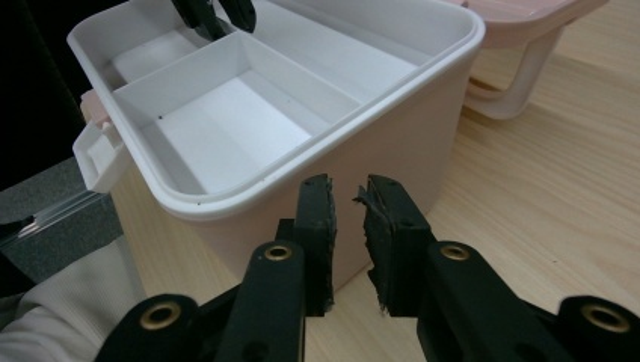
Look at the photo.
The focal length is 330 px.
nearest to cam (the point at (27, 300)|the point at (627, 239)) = point at (627, 239)
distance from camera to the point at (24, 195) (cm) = 124.6
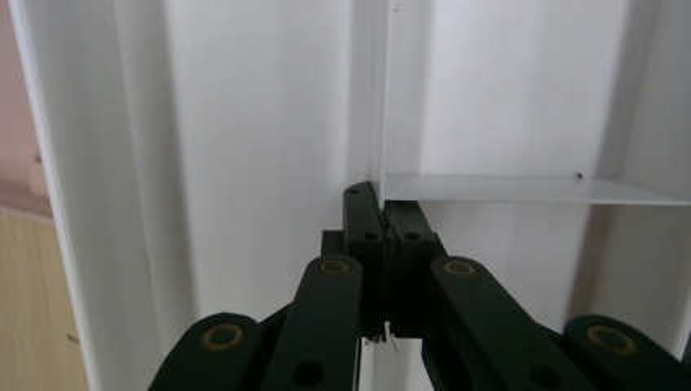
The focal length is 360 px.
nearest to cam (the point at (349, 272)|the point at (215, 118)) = point at (349, 272)
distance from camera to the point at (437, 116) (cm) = 16.2
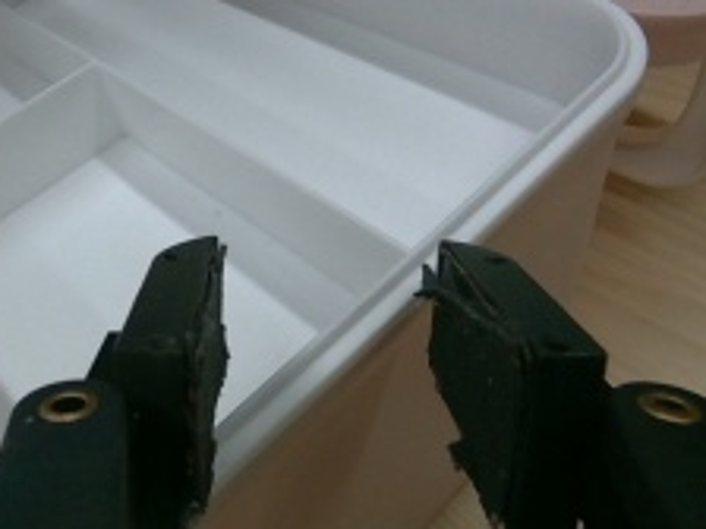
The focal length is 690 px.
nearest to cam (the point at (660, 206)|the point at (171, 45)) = point at (171, 45)
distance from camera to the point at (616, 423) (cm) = 6.8
